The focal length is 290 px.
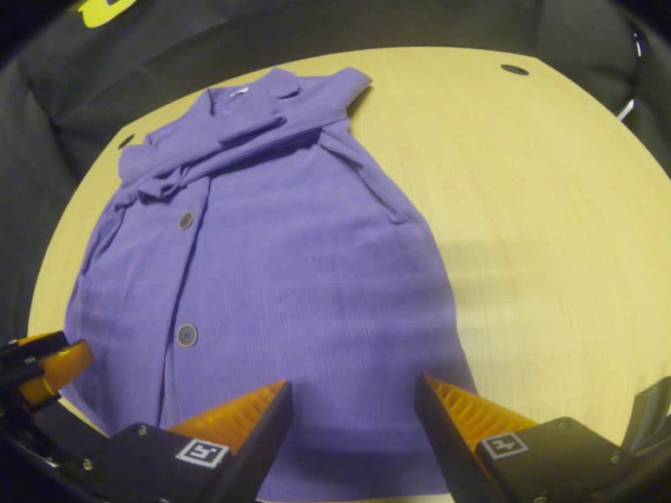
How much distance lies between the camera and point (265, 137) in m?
0.273

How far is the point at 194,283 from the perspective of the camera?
0.225 metres

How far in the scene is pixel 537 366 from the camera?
136 millimetres

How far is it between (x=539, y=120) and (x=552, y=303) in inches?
11.12

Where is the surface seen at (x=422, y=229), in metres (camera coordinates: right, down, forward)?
(0.063, -0.019, 0.195)

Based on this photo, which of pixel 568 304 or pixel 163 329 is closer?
pixel 568 304

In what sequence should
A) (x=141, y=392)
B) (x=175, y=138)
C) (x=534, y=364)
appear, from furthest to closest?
(x=175, y=138) → (x=141, y=392) → (x=534, y=364)

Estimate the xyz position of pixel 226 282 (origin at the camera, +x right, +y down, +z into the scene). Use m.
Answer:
(-0.091, 0.029, 0.218)

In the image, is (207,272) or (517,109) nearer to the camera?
(207,272)

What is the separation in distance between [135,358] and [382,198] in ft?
0.916

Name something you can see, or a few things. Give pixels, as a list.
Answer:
- hem [354,478]

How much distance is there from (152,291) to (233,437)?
0.680 feet

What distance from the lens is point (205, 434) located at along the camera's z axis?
0.078 m

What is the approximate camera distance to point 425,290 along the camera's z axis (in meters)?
0.176

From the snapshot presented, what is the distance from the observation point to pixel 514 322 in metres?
0.157

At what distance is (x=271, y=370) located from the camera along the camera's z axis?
0.564 ft

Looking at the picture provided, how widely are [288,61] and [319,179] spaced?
51.1 cm

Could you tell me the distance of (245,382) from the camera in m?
0.170
